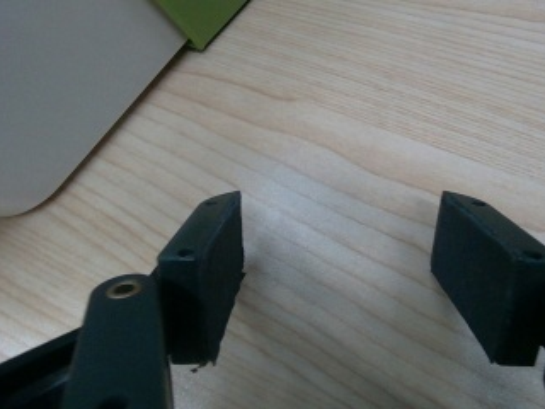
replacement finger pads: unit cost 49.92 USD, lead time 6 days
What's the camera's distance to the spot at (x=36, y=103)? Answer: 11.3 cm
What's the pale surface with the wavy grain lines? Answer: a wooden tabletop
Is pixel (x=7, y=295) nearer to the camera than pixel (x=441, y=91), or the other way round? Answer: Pixel (x=7, y=295)
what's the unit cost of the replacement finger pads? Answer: The replacement finger pads cost 49.92 USD per unit.
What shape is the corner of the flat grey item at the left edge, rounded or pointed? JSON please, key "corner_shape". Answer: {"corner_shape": "rounded"}
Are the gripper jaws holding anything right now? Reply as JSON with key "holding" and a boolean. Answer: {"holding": false}
closer to camera: pixel (x=484, y=46) or pixel (x=111, y=234)? Answer: Pixel (x=111, y=234)
Find the distance between pixel (x=31, y=152) and the camera. Answer: 11.8 cm
